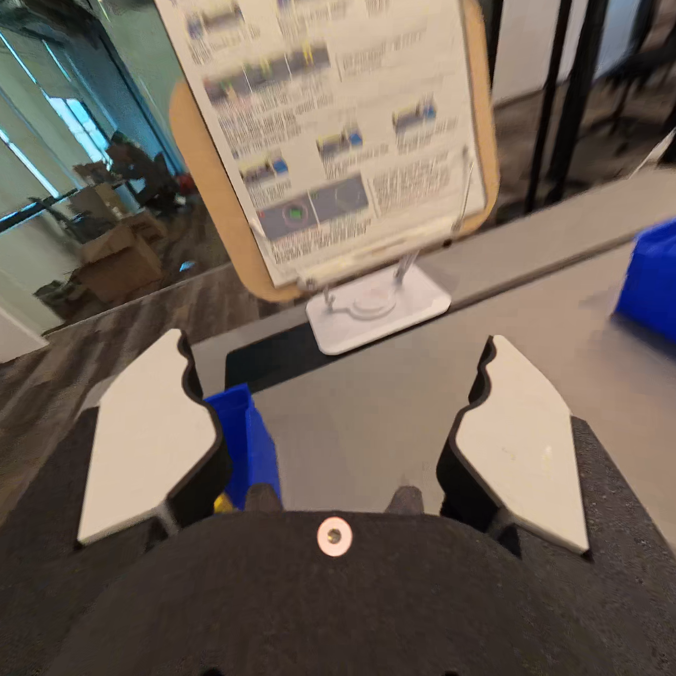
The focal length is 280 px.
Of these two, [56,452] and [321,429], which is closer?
[56,452]

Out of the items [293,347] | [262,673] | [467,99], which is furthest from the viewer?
[293,347]

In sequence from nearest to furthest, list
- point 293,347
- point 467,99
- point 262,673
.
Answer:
point 262,673 < point 467,99 < point 293,347

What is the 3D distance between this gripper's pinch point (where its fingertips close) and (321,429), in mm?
246

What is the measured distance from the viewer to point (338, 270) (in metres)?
0.337

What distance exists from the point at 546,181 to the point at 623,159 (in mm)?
521

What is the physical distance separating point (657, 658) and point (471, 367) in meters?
0.349

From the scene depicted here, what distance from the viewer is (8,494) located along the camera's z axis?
1.364 metres

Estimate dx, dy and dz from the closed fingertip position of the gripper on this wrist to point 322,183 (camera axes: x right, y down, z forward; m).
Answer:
(-0.016, -0.167, 0.175)

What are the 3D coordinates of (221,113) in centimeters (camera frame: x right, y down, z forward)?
(-11.7, -22.5, 28.5)

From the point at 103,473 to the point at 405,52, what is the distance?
0.418 m

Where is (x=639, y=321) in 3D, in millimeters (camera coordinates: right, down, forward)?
(371, -21, 350)

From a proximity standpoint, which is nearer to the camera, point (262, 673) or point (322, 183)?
point (262, 673)

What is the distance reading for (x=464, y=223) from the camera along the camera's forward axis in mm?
363

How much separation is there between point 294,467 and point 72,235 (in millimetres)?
4671

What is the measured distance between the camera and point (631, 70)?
1962mm

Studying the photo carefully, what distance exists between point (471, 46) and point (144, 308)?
9.411ft

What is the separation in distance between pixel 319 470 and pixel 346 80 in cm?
41.8

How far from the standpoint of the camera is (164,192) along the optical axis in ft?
15.304

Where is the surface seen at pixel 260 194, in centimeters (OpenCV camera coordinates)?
(-8.6, -15.8, 31.4)

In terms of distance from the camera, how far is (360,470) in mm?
309

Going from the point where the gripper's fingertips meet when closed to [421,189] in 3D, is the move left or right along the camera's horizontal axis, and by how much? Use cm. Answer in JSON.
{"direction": "right", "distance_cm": 10.1}

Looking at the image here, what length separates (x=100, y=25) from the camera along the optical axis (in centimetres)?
444.8

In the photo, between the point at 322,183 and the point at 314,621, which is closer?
the point at 314,621

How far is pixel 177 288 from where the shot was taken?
8.615 feet

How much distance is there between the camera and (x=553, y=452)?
0.069m

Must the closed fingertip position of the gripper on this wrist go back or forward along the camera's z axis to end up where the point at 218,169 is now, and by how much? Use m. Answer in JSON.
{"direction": "forward", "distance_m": 0.157}
